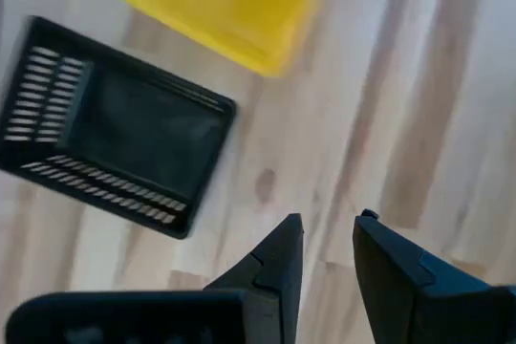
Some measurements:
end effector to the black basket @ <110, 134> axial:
0.170 meters.
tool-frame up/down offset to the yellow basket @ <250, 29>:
Up 0.079 meters.
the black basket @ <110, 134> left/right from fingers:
Left 0.178 meters.
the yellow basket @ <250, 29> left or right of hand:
Left.
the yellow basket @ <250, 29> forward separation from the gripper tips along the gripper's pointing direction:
0.198 meters.
